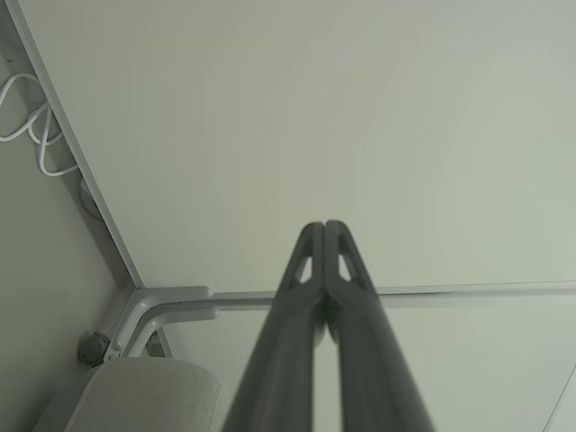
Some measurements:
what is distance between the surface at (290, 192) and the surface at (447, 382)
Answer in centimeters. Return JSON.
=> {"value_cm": 78.8}
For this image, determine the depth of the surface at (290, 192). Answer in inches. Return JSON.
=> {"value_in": 30.1}
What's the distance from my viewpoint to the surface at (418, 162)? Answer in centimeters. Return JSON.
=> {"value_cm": 69.6}
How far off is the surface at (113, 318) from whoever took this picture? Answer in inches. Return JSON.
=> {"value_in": 38.3}
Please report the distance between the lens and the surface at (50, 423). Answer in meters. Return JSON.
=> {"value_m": 0.646}
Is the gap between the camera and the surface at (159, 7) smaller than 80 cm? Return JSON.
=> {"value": true}
